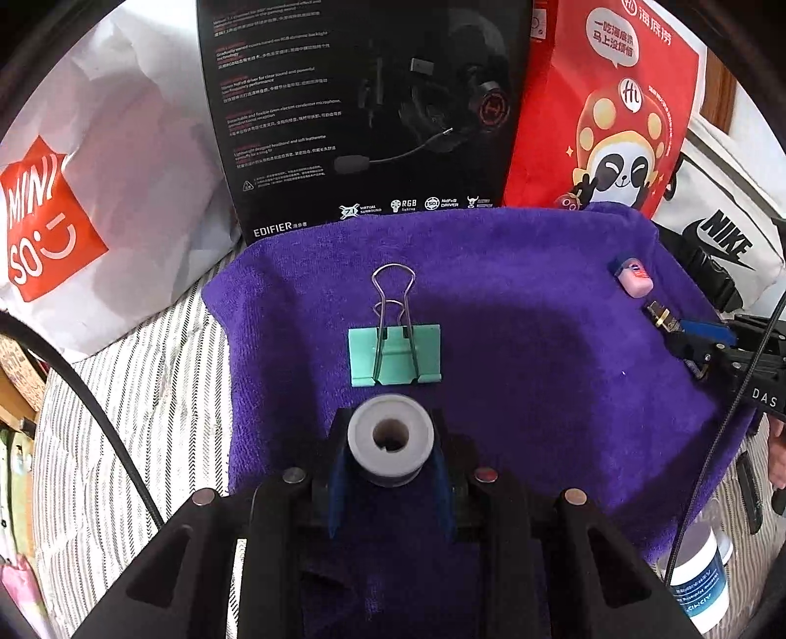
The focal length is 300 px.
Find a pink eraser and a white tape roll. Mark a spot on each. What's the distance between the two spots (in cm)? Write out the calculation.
Pink eraser: pixel (631, 274), depth ≈ 17.2 cm
White tape roll: pixel (391, 431), depth ≈ 10.3 cm
Offset across the image ≈ 20.5 cm
Depth offset = 17.2 - 10.3 = 6.9 cm
Straight-line distance = √(offset across the image² + depth offset²) = √(20.5² + 6.9²) = 21.6 cm
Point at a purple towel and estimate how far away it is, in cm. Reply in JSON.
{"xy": [563, 382], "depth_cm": 13.9}
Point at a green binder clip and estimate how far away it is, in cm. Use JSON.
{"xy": [388, 356], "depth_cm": 13.3}
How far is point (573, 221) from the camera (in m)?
0.19
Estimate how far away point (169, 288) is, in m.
0.16
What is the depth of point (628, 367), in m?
0.14
